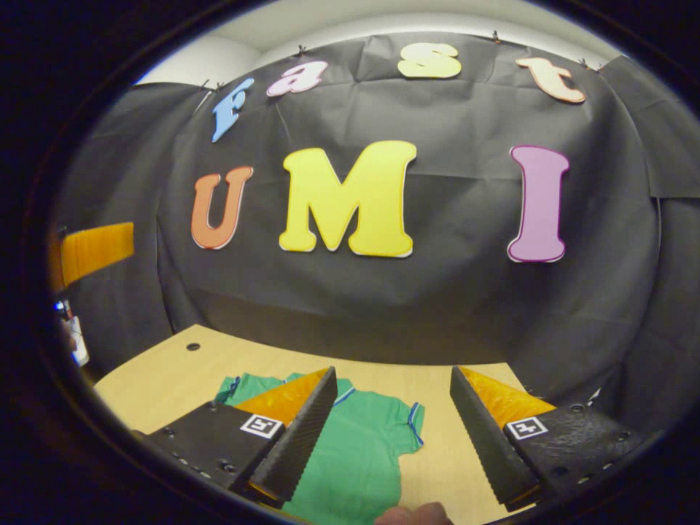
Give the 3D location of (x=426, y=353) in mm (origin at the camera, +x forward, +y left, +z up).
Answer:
(563, -198, -280)

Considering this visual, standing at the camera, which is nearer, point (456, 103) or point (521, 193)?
point (521, 193)

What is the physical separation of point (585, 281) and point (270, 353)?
2.970 ft

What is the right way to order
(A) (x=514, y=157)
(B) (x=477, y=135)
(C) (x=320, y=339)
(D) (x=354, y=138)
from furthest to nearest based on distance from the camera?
1. (C) (x=320, y=339)
2. (D) (x=354, y=138)
3. (B) (x=477, y=135)
4. (A) (x=514, y=157)

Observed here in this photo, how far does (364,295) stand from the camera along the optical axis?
1.795ft

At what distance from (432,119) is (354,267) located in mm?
471

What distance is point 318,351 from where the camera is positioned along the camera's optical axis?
645 millimetres

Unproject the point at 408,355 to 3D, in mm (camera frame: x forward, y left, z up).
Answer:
(578, -151, -289)

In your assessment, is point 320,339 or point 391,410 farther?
point 320,339

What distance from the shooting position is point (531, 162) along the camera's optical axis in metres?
0.352

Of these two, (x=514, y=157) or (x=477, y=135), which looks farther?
(x=477, y=135)

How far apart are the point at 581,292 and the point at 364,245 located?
1.852ft

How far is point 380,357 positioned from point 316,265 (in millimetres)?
334

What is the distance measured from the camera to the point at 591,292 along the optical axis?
33.4cm

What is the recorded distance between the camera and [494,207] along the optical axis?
0.415m

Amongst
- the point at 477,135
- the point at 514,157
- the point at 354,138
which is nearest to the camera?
the point at 514,157

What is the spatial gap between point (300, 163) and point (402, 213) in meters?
0.321

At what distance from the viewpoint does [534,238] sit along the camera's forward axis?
1.264 ft

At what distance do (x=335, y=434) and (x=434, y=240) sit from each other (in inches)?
19.73

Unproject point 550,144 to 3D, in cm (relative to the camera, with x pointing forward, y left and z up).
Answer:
(33.4, -45.9, 34.0)

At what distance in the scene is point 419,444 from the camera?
11.29 inches

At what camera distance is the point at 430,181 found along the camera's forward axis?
46.4 cm

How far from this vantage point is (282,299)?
24.41 inches
